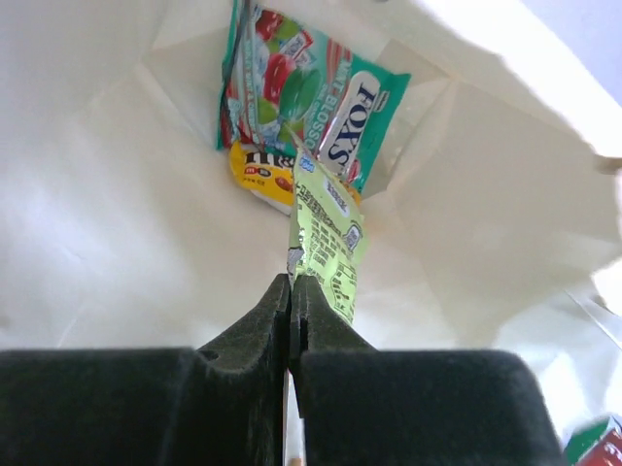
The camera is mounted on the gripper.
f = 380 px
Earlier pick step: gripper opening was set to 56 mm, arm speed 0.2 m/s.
Tell me the distance between the lime packet seen at (328, 238) and point (298, 112). [centimetres]
19.5
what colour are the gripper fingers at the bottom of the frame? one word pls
Black
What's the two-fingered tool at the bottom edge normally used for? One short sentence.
It is used to grasp and move objects.
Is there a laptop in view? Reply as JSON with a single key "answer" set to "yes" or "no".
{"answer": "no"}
Please verify whether the lens is less than 13 centimeters from point (118, 230).
No
Give the depth of the lime packet seen at (328, 238) relative to the camera. [centimetres]
17.2
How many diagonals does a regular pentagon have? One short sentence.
A regular pentagon has five diagonals.
In this picture, how far from the camera is point (281, 136)? [centimetres]
33.5
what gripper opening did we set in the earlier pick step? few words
56 mm
